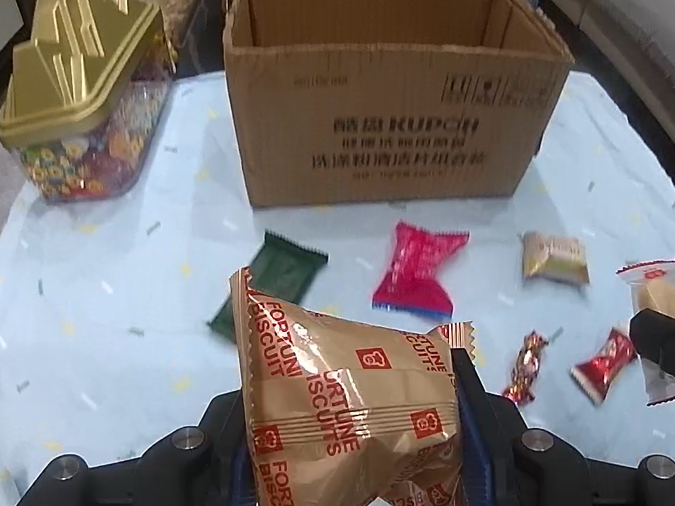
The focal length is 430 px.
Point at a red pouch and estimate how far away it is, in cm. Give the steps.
Position in the image: (408, 286)
Edges: (410, 311), (428, 231)
Apparent size = √((428 - 410)² + (311 - 231)²) = 82 px
Real size ≈ 5.9 cm
Depth = focal length × real size / apparent size = 430 × 5.9 / 82 = 30.9 cm
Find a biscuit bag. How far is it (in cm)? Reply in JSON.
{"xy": [353, 416], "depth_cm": 8.0}
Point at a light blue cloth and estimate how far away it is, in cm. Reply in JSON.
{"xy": [95, 349], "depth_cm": 27.0}
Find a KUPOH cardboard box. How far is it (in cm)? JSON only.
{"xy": [400, 83], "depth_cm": 25.6}
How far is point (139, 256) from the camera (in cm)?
31.7
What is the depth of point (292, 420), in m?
0.080
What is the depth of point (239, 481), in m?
0.070
